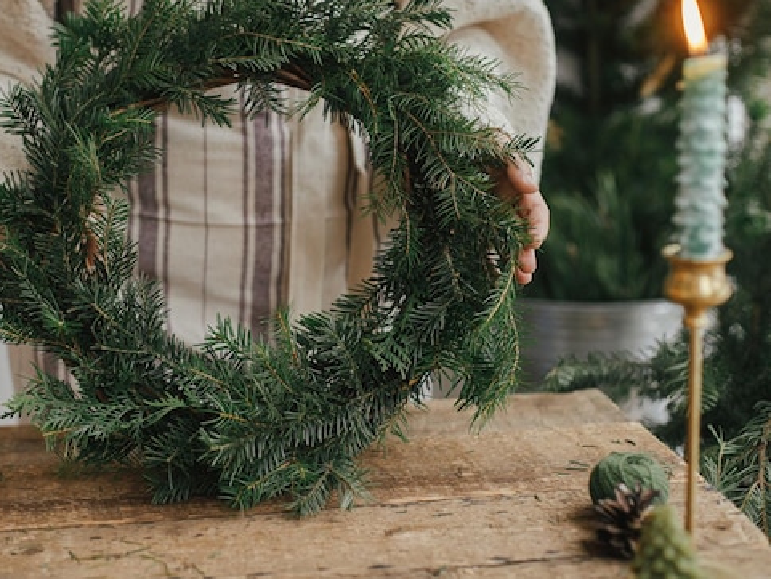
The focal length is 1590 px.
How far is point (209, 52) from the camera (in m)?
1.165
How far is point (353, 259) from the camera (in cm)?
148.9
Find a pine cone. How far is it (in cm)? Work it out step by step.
Location: (624, 517)
Edge pixels: (611, 549), (637, 486)
Size in the image = √((637 − 611)² + (549 − 486)²) = 68 px
Real size ≈ 4.5 cm
Distance from the camera = focal length × real size / size in the image = 1590 × 4.5 / 68 = 105.2 cm
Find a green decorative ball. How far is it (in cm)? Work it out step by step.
Location: (629, 475)
Edge pixels: (590, 475), (666, 475)
Size in the image = 666 − 590 = 76 px
Real size ≈ 5.2 cm
Distance from the camera = focal length × real size / size in the image = 1590 × 5.2 / 76 = 108.8 cm
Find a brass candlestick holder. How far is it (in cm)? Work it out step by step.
Location: (696, 305)
Edge pixels: (690, 530), (699, 260)
Size in the image = √((699 − 690)² + (530 − 260)²) = 270 px
Real size ≈ 15.6 cm
Distance from the camera = focal length × real size / size in the image = 1590 × 15.6 / 270 = 91.9 cm
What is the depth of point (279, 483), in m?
1.123
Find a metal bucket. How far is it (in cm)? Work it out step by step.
Location: (592, 329)
Edge pixels: (523, 337), (683, 316)
Size in the image = √((683 − 523)² + (337 − 316)²) = 161 px
Real size ≈ 22.9 cm
Distance from the camera = focal length × real size / size in the image = 1590 × 22.9 / 161 = 226.2 cm
